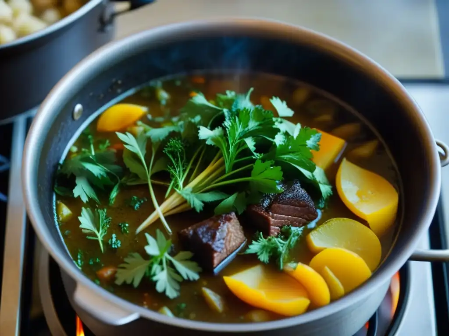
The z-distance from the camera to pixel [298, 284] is 44.3cm.
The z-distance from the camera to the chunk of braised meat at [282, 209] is 46.1cm.
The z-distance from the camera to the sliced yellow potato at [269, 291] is 43.4cm.
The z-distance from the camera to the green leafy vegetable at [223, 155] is 46.6cm.
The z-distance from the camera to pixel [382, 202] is 48.5cm.
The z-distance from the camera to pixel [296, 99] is 55.6cm.
